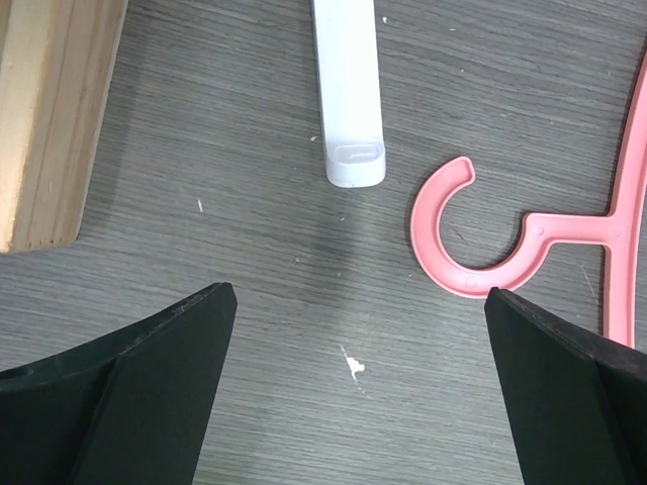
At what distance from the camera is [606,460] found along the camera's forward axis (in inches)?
2.79

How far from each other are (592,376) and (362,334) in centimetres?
17.2

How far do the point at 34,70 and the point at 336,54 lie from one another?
12.4 centimetres

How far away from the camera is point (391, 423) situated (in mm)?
248

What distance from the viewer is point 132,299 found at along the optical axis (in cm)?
24.2

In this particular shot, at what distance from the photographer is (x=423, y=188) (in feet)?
0.761

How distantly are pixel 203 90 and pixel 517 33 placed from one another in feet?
0.554

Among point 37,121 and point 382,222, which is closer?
point 37,121

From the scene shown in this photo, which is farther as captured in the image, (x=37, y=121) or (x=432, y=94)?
(x=432, y=94)

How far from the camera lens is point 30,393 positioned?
0.064 metres

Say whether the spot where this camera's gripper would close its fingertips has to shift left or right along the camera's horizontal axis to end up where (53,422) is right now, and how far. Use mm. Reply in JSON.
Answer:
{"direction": "left", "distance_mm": 52}

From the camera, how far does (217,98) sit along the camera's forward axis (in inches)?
9.10

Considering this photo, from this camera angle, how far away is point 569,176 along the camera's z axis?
23.3 centimetres

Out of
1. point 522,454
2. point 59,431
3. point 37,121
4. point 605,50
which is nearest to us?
point 59,431

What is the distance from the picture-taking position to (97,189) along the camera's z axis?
236 mm

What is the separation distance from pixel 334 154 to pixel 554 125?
4.96 inches

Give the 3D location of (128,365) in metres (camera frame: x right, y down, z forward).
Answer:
(-0.038, 0.024, 0.088)

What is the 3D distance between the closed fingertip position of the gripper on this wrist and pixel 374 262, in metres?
0.092

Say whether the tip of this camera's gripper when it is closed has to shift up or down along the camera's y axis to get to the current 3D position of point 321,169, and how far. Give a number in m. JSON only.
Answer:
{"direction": "up", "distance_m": 0.058}

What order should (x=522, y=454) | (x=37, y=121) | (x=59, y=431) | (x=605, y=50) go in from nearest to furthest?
(x=59, y=431) → (x=522, y=454) → (x=37, y=121) → (x=605, y=50)

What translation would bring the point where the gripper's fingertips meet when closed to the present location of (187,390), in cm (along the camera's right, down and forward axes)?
(-4.7, 1.9, -3.4)

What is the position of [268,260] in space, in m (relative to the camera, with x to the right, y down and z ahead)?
(-0.029, 0.010, 0.239)

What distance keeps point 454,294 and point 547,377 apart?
0.482ft

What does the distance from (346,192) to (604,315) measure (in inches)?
6.57

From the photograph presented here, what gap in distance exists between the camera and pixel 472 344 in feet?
0.796

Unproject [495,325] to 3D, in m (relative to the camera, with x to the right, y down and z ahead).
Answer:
(0.055, 0.027, 0.134)
